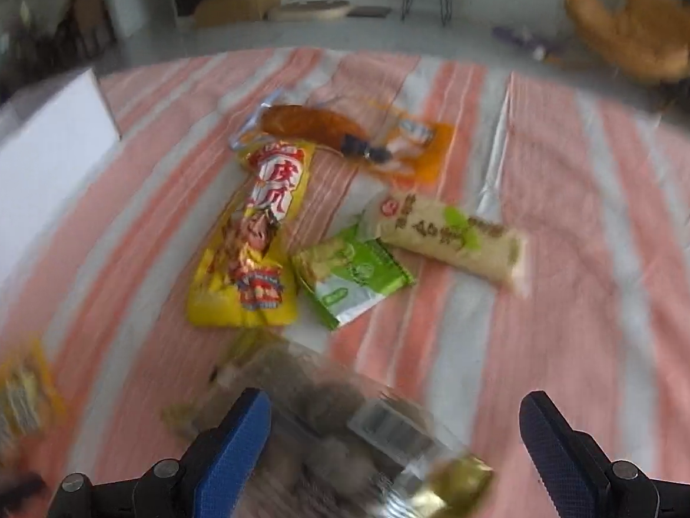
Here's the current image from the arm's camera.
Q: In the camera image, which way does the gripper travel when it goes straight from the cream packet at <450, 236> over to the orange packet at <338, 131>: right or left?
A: Left.
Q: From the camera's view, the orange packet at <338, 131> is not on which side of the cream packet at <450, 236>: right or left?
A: Right.
